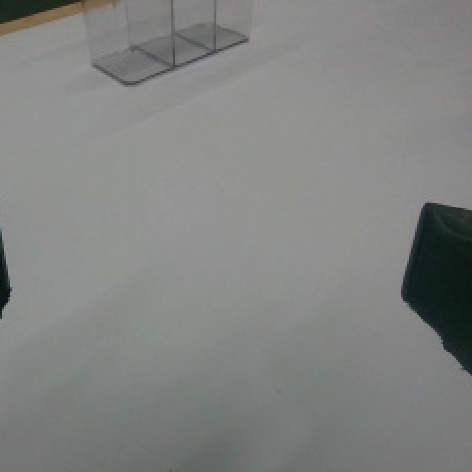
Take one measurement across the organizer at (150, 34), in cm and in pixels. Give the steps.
Physical size ≈ 12.7 cm
Opposite edges: (89, 42), (242, 42)
Apparent size = 242 - 89 = 153 px
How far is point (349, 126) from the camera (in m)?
0.264
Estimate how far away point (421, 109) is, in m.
0.275
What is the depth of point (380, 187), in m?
0.221
